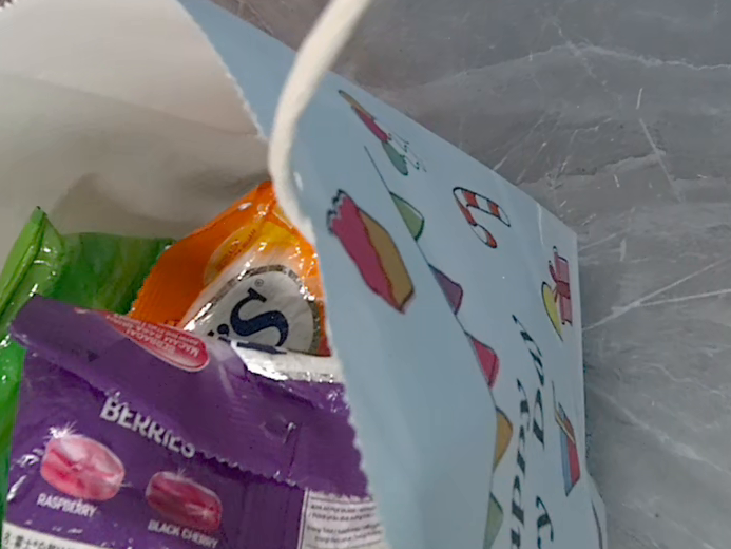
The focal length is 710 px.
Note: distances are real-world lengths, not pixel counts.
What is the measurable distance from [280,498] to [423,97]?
1.015ft

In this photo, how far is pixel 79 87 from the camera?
0.550 ft

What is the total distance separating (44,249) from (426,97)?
0.275m

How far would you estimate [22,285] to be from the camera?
0.727 ft

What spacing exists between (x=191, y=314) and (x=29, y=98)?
0.076m

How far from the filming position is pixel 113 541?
0.160m

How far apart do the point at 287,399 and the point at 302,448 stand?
0.043 ft

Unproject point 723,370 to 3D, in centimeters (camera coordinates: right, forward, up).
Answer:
(17.1, 32.9, -4.2)

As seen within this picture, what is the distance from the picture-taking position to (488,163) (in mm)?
409

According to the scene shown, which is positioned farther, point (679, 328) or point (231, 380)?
point (679, 328)

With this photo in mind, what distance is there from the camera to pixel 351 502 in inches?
7.17

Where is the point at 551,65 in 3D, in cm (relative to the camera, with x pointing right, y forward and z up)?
(11.2, 40.9, 11.8)

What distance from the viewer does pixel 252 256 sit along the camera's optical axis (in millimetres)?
219

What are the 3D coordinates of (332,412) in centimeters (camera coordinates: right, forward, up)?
(-0.8, 19.5, -3.3)

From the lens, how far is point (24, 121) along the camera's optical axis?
0.594ft

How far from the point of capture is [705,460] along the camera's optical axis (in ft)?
1.062

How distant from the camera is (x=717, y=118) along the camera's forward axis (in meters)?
0.359

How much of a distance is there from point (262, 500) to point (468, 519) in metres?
0.077

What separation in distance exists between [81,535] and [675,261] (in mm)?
294
